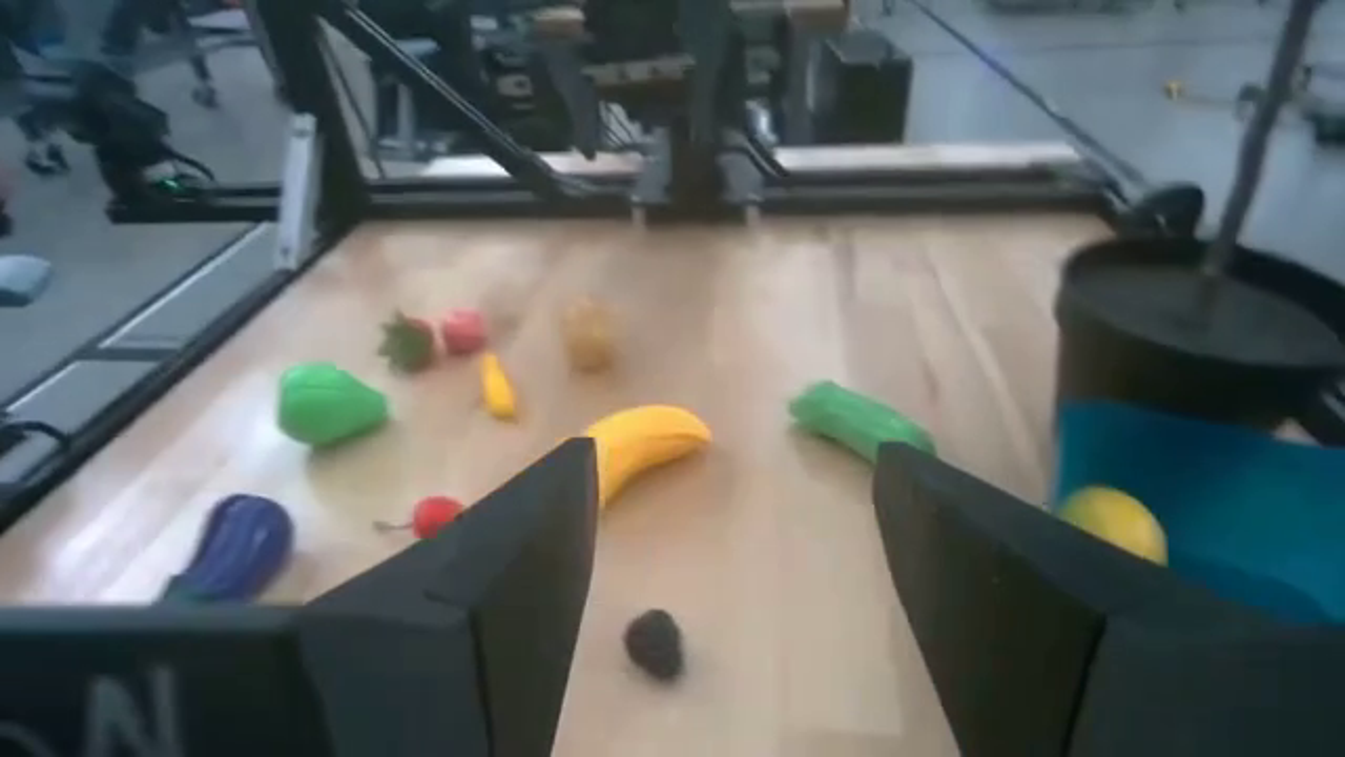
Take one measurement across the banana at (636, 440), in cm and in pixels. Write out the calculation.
Real span: about 3.4 cm
Edge pixels: (619, 412), (652, 466)
Span in the image = sqrt((652 - 619)^2 + (466 - 412)^2) = 63 px
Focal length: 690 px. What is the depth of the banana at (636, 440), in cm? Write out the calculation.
Depth = focal length * real span / span in the image = 690 * 3.4 / 63 = 37.2 cm
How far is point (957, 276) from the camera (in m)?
0.542
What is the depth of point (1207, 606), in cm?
6.0
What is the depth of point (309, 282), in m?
0.608
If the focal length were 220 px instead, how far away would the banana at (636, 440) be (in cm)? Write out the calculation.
Depth = focal length * real span / span in the image = 220 * 3.4 / 63 = 11.9 cm
